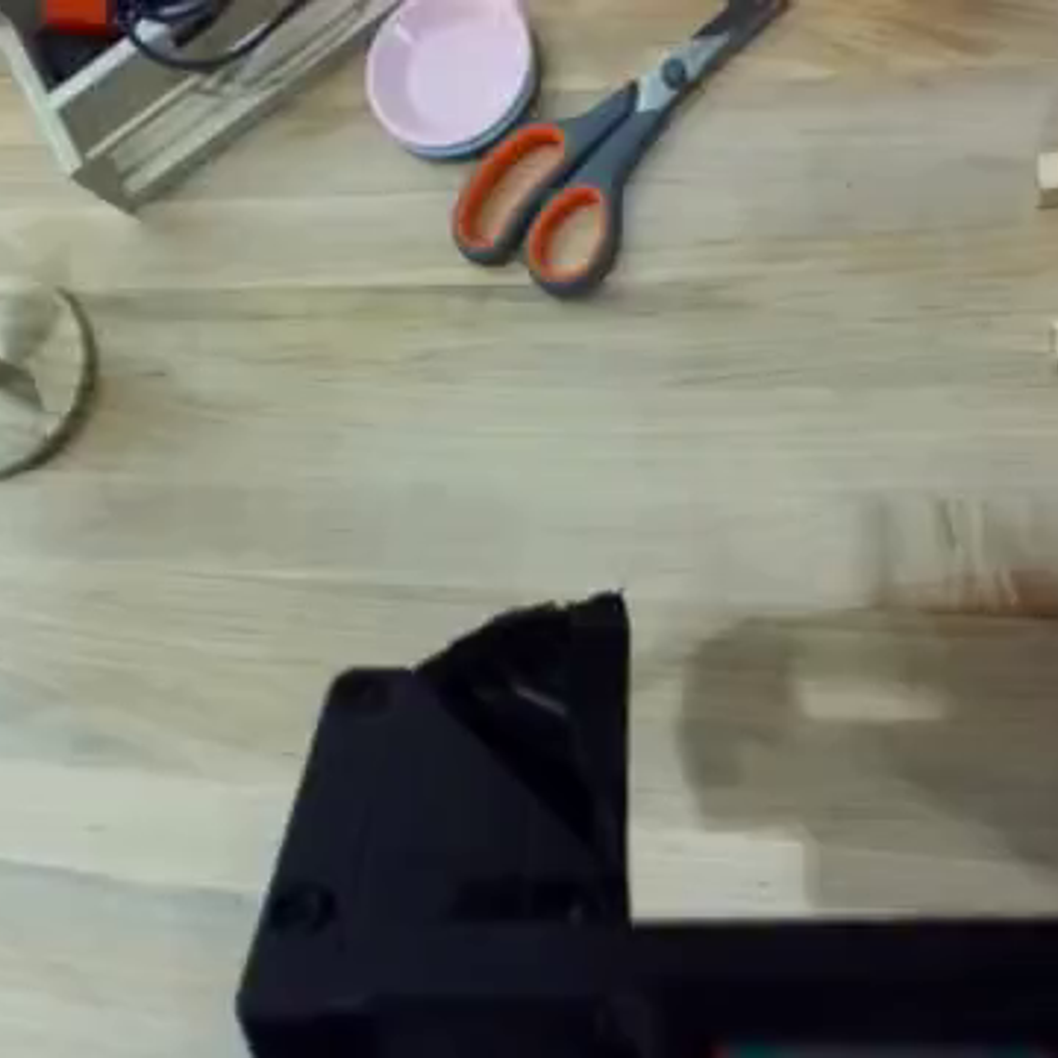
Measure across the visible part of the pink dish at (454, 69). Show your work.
Real size ~ 8.2 cm
Opposite edges: (365, 80), (536, 80)
Apparent size = 536 - 365 = 171 px
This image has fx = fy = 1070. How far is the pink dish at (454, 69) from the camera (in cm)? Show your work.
Depth = focal length * real size / apparent size = 1070 * 8.2 / 171 = 51.3 cm
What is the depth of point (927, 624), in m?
0.415
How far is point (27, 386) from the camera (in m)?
0.520
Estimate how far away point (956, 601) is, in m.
0.414
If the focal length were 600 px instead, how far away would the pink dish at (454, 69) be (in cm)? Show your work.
Depth = focal length * real size / apparent size = 600 * 8.2 / 171 = 28.8 cm
